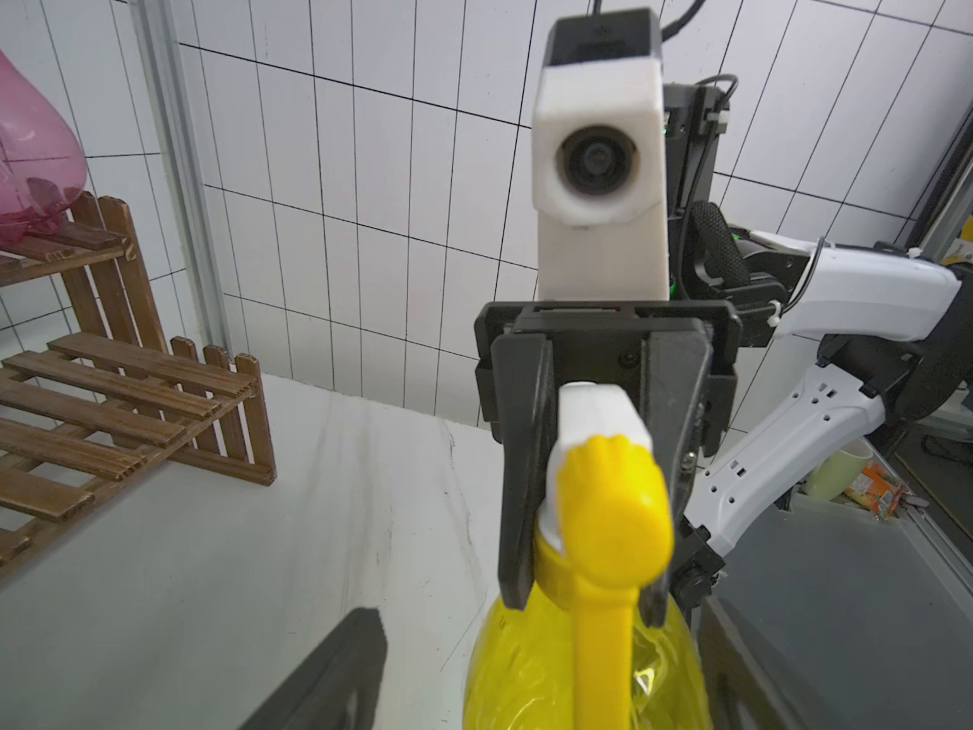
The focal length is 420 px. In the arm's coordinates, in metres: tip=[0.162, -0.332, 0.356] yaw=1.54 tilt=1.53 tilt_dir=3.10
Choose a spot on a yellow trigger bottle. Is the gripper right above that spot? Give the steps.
Yellow trigger bottle: at (580, 684)
Spot straight below the gripper: (524, 620)
Gap right in the picture ≈ 0.009 m
Gap up in the picture ≈ -0.015 m
Picture right, in the arm's axes = (cos(yaw), sin(yaw)) = (cos(1.54), sin(1.54)) = (0.031, 1.000)
Picture up, in the arm's axes = (-sin(yaw), cos(yaw)) = (-1.000, 0.031)
Move = gap right * picture right + gap up * picture up = 0.009 * (0.031, 1.000) + (-0.015) * (-1.000, 0.031) = (0.015, 0.009) m
Goal = tip + move = (0.162, -0.332) + (0.015, 0.009) = (0.177, -0.323) m
Distance to move = sqrt(0.015^2 + 0.009^2) = 0.017 m
Lined up (within 0.02 m)? 0.017 < 0.02, so yes
